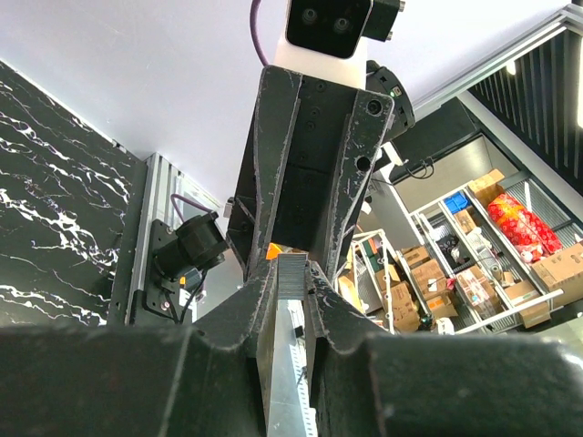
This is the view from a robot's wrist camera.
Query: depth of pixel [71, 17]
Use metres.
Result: 0.590 metres
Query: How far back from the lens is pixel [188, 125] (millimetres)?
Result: 793 millimetres
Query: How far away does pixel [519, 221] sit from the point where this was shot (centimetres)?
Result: 350.1 centimetres
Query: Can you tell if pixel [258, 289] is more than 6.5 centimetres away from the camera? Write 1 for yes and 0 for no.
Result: 1
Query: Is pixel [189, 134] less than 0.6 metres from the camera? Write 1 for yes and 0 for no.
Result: 0
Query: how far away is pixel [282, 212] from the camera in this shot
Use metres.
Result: 0.217 metres
